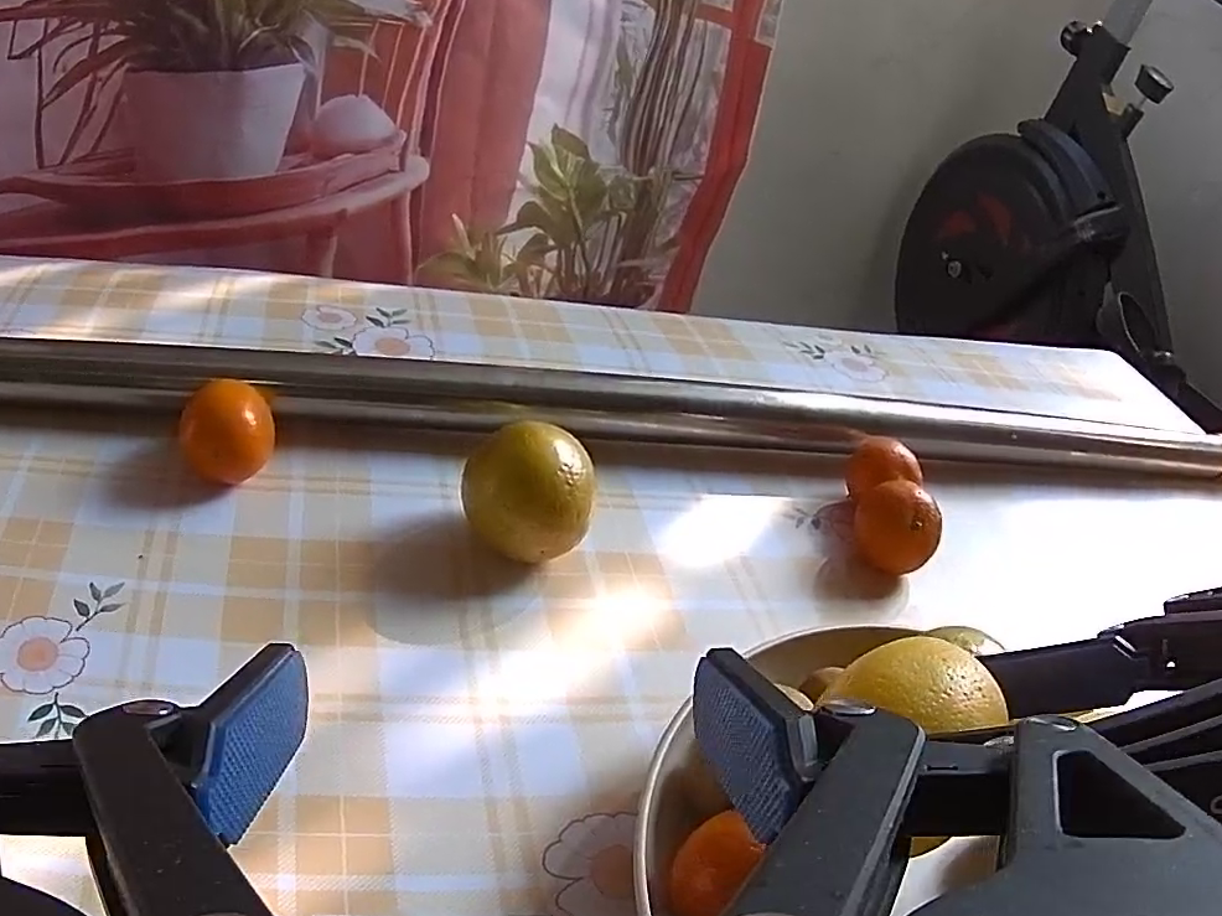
- Is the lemon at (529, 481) wider than 3 cm in width?
- yes
- If the long metal pole at (413, 397) marks the destination, how far should the lemon at (529, 481) travel left/right, up/down and forward/back as the camera sees it?
- left by 4.4 cm, then up by 3.1 cm, then forward by 6.1 cm
